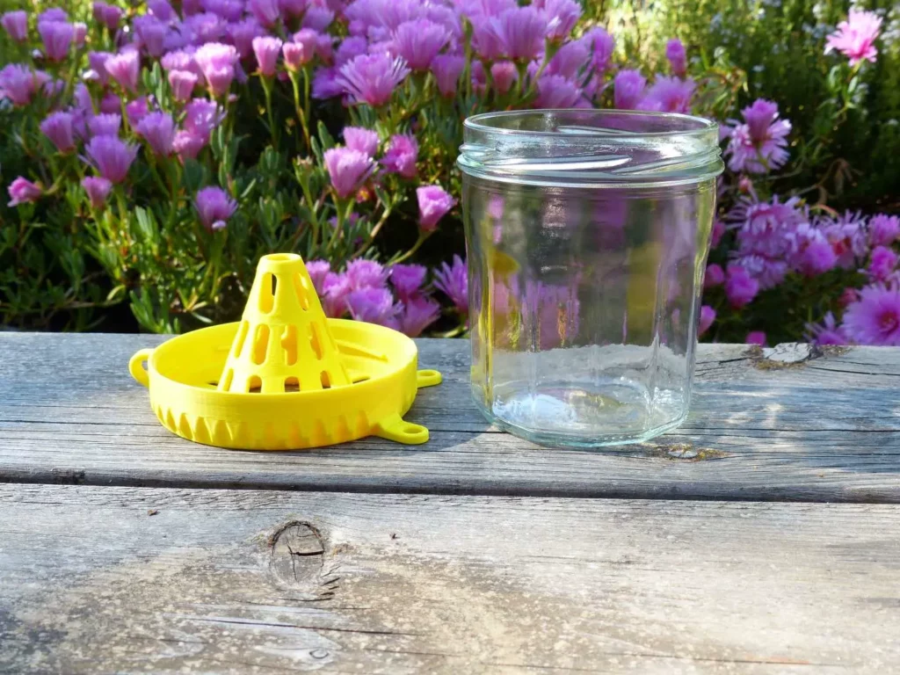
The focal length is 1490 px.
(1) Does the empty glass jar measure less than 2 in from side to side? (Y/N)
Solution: N
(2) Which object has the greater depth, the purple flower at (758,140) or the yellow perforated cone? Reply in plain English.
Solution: The purple flower is deeper.
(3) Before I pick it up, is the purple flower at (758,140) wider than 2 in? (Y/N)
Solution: N
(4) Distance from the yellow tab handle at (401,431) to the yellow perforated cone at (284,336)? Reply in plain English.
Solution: The distance is about 1.9 in.
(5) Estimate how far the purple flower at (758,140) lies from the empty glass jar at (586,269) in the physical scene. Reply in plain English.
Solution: Around 13.0 in.
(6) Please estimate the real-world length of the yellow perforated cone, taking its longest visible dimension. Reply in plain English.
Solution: close to 1.7 in
